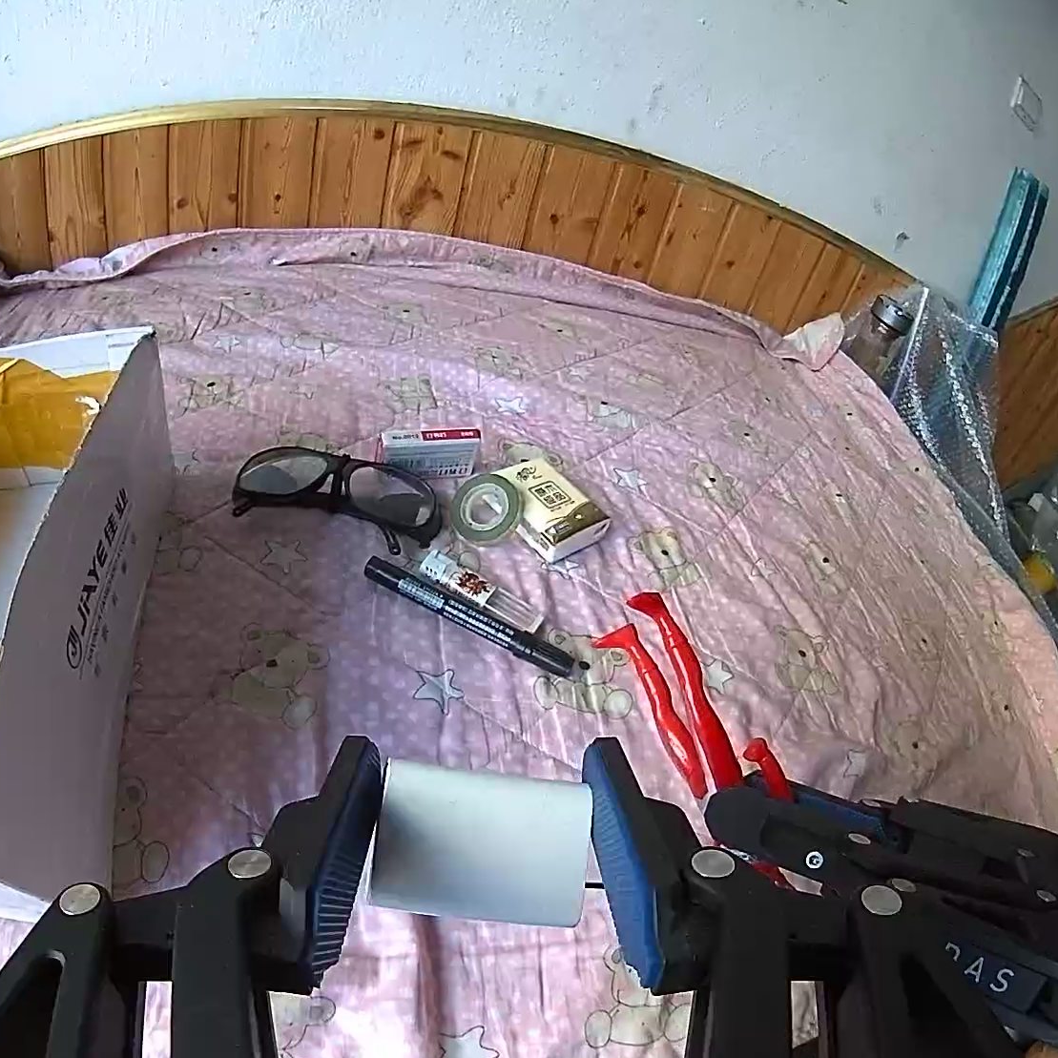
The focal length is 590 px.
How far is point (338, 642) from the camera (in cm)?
31.9
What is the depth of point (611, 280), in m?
0.700
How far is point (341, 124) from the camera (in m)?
0.498
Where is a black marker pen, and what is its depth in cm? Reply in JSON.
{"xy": [397, 579], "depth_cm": 34.3}
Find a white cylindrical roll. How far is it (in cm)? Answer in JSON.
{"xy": [492, 846], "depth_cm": 10.1}
